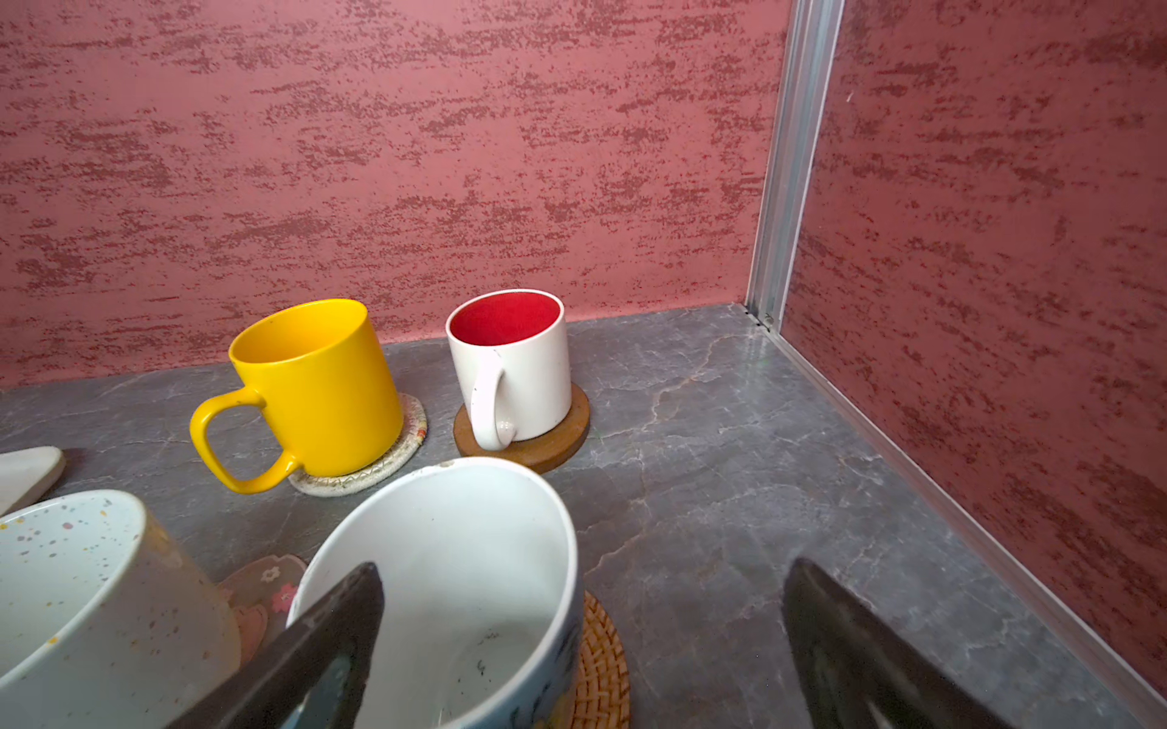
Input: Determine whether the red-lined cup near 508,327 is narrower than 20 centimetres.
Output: Yep
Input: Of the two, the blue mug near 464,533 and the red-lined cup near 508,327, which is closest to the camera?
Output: The blue mug
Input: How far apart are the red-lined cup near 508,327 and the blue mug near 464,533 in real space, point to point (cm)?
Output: 18.9 centimetres
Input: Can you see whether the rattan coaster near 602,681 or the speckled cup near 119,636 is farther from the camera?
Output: The rattan coaster
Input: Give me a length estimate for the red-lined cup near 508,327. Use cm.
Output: 11.2 centimetres
